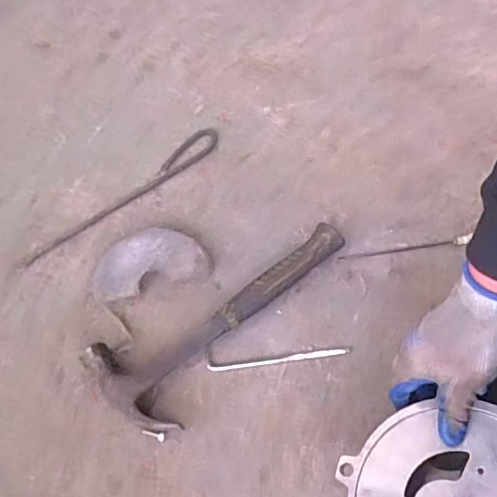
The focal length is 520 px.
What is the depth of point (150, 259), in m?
0.613
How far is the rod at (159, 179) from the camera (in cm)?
65.8
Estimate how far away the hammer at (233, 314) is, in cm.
59.3
